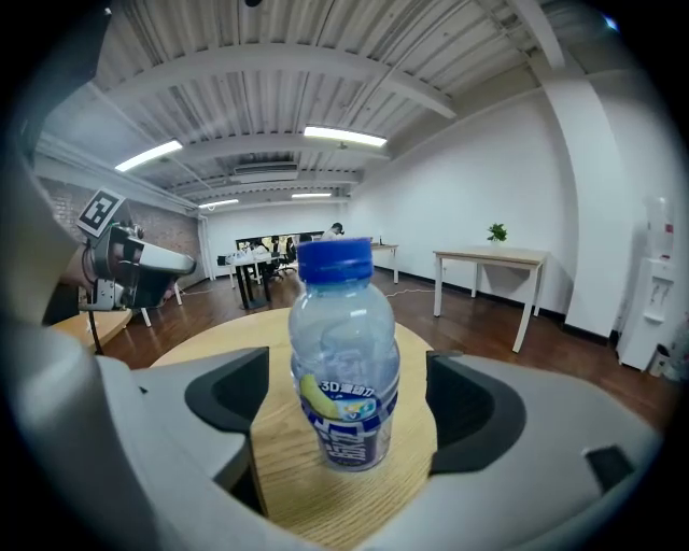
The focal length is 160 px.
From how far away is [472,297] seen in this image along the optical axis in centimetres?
201.7

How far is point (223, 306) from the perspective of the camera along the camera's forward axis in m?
2.443

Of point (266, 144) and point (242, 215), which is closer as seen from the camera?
point (266, 144)

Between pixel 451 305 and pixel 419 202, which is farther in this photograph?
pixel 419 202

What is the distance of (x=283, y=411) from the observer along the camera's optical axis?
7.20 inches

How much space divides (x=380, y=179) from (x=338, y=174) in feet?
4.400

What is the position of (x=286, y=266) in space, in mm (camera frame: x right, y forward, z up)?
(-2091, 5447, 285)

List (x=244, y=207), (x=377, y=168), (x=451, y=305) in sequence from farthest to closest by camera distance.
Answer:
1. (x=244, y=207)
2. (x=377, y=168)
3. (x=451, y=305)

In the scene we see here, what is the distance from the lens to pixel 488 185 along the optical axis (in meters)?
1.523

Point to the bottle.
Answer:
(346, 366)

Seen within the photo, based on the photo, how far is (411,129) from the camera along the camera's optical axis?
2196mm

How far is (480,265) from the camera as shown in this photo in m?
1.914

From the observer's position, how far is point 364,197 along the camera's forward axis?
172.78 inches

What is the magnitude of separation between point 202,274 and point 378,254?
19.519 ft

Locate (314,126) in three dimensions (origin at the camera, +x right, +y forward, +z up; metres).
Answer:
(-0.389, 1.543, 1.788)

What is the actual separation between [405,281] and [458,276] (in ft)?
3.403

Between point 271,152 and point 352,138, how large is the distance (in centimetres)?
194.8

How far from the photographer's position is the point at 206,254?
4554 mm
